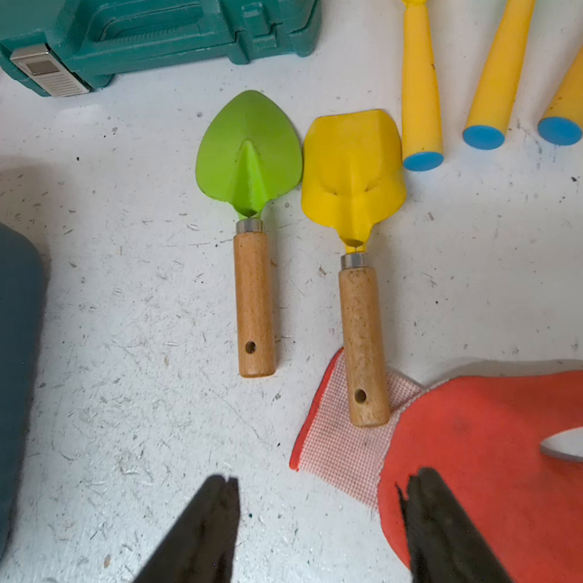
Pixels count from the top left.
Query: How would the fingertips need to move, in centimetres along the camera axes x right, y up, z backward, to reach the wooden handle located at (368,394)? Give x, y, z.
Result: (2.9, -0.9, -11.2)
